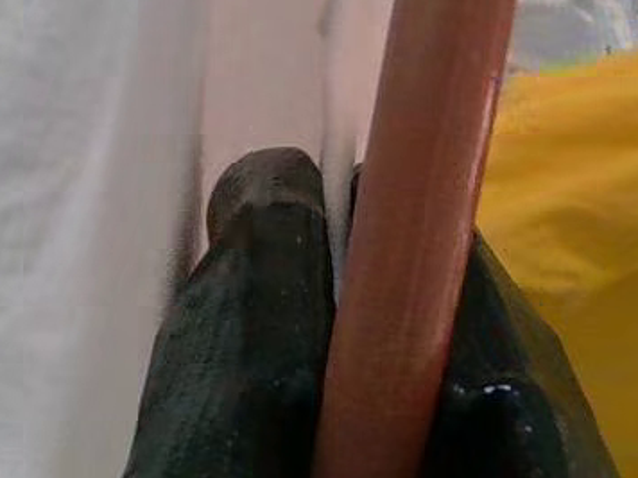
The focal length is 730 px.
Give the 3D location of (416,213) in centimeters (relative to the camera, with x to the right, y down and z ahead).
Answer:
(0.7, -0.2, 5.8)

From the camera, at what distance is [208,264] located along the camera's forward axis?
0.071 m

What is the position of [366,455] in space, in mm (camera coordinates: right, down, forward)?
(3, 17, 61)

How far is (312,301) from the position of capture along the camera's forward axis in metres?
0.064

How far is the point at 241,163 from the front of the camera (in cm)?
8.4

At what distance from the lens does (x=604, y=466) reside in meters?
0.061

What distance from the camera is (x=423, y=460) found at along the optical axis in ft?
0.204

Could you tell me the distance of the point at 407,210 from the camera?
0.059 metres

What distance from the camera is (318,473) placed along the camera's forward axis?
6.2 cm

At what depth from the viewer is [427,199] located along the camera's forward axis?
0.059 metres

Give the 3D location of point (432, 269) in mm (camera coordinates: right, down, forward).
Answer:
(9, 2, 59)

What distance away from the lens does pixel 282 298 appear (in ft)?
0.209

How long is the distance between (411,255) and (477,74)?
0.051 ft

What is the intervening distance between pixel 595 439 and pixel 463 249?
0.058 ft
